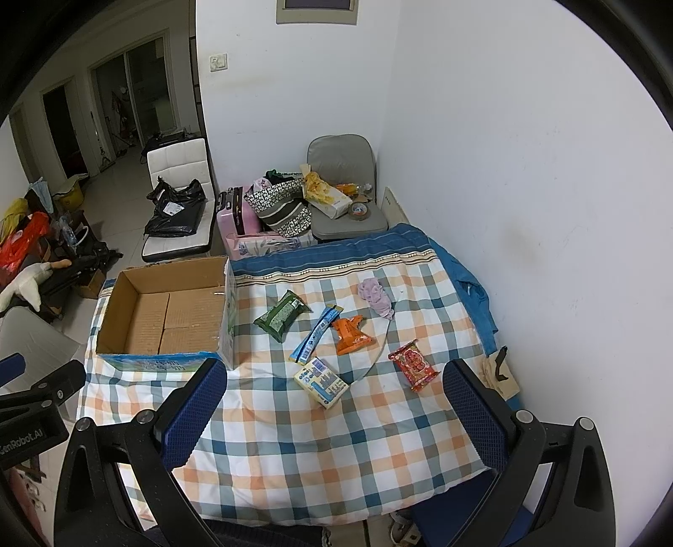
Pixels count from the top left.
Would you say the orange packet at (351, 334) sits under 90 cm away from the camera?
Yes
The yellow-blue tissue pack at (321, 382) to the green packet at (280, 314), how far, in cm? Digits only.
18.4
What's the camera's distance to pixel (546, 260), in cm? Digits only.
43.8
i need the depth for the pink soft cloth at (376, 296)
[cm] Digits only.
62.5
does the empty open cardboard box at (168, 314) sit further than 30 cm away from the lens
Yes
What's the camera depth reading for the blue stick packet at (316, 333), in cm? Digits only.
57.3
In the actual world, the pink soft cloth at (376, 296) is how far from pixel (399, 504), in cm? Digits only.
48.6
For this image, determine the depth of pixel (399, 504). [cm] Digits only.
37.0
